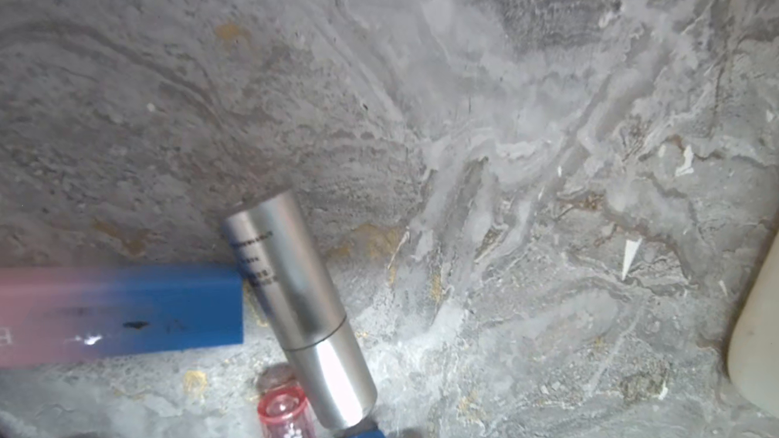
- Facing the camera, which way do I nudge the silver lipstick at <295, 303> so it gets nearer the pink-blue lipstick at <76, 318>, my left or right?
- right
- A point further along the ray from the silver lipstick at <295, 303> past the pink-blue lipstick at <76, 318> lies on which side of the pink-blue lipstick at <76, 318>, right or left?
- left
